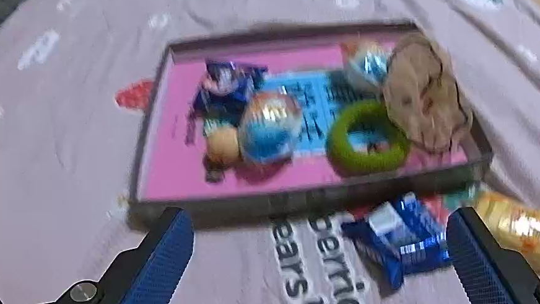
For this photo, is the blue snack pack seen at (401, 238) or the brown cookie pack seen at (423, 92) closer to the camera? blue snack pack
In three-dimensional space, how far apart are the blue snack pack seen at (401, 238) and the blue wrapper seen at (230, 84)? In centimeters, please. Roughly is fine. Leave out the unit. 22
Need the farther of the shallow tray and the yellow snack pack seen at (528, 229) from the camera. shallow tray
